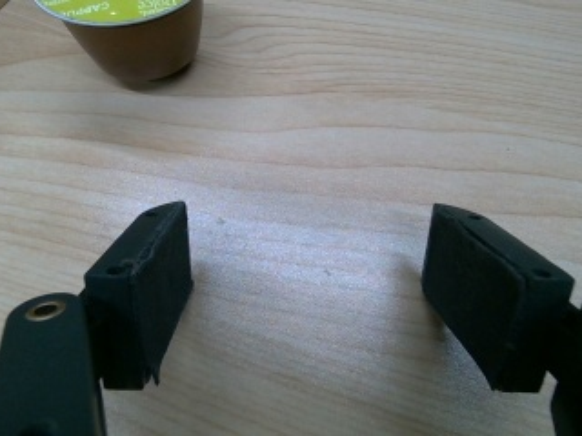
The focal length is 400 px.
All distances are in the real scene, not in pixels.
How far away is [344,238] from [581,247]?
6.8cm

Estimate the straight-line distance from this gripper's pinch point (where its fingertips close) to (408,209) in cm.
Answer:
3.2

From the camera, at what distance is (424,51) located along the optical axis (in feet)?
0.502

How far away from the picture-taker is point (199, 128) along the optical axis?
0.131 meters

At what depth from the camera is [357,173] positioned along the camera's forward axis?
0.124m

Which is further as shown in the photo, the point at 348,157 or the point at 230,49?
the point at 230,49

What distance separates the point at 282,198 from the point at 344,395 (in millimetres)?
56

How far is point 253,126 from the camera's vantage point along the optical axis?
0.434ft

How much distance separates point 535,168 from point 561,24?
0.079 m

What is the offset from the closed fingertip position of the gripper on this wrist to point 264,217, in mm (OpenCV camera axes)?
(-12, -7, 3)

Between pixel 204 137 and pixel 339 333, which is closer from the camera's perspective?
pixel 339 333

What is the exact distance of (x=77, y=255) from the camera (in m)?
0.107

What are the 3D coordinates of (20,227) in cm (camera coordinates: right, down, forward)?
(-7.8, 0.3, 11.1)

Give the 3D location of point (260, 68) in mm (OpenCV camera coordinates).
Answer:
(-11, -56, 146)

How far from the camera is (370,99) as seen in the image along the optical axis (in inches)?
5.51

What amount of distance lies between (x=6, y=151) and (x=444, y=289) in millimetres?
136

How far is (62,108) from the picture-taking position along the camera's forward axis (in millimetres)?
133

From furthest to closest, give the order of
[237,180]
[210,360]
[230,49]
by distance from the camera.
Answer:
[230,49] > [237,180] > [210,360]

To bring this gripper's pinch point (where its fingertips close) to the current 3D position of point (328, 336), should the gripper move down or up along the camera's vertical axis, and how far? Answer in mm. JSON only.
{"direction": "down", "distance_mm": 24}

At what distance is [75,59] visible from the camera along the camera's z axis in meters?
0.145

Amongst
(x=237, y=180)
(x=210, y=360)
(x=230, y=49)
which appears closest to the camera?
(x=210, y=360)

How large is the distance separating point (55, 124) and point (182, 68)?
4.8 centimetres

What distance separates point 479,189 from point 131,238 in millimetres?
103

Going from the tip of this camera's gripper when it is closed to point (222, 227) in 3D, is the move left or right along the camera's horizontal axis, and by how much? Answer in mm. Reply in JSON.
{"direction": "left", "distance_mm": 24}

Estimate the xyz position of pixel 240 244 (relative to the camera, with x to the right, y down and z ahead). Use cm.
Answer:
(-1.4, 0.7, 11.1)

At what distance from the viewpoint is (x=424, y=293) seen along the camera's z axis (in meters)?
0.105

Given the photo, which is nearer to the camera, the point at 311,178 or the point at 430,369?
the point at 430,369
